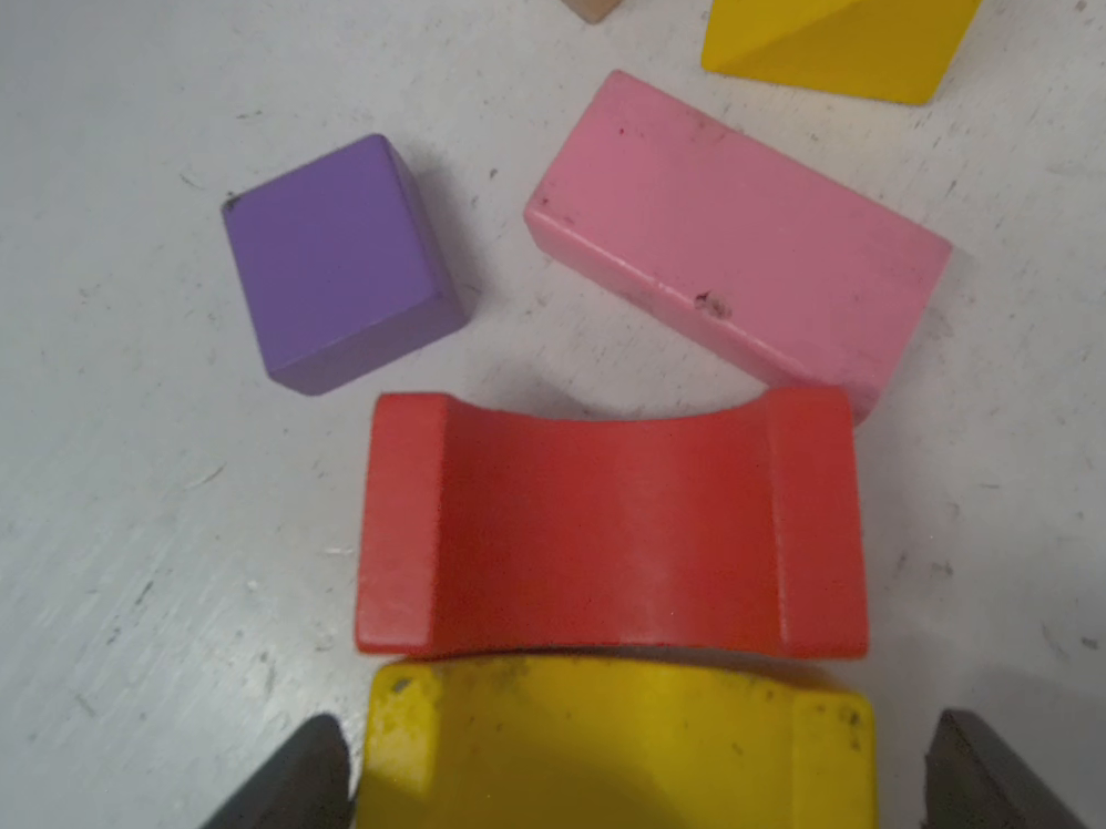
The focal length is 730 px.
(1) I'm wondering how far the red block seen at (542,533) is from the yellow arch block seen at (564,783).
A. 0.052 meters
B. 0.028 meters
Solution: B
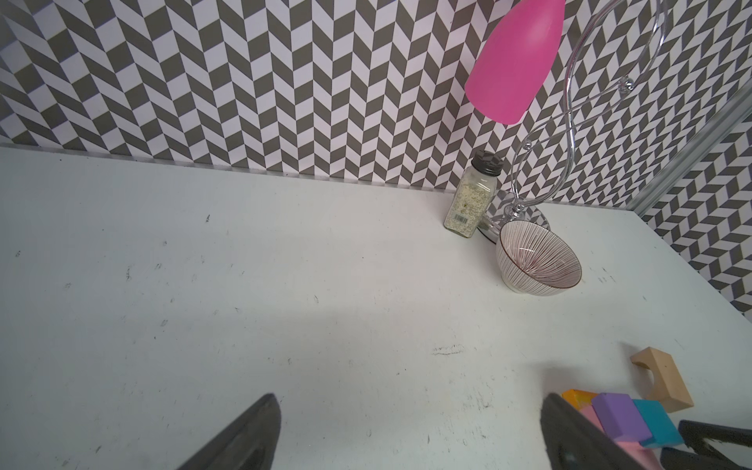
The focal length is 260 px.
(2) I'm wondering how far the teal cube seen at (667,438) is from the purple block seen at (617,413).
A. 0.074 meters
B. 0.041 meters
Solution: B
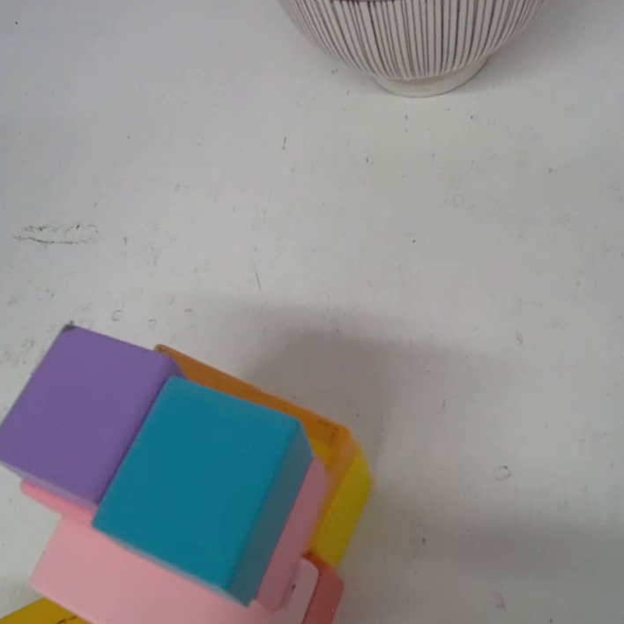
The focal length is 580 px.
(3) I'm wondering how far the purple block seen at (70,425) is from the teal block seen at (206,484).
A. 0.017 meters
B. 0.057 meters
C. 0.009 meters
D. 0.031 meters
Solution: D
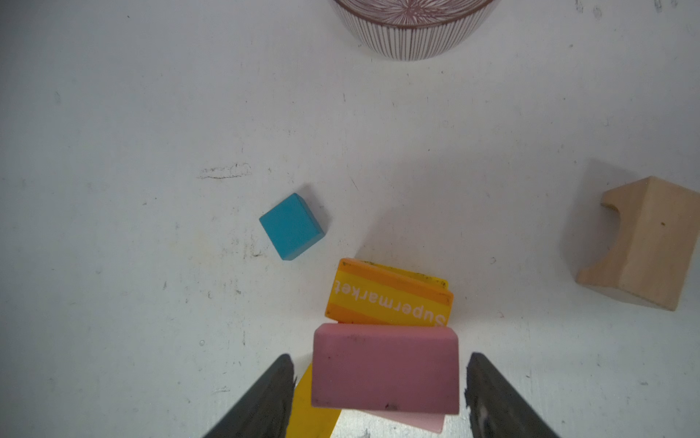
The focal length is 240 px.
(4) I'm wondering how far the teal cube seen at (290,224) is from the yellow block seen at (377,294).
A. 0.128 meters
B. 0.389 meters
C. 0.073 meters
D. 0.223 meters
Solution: C
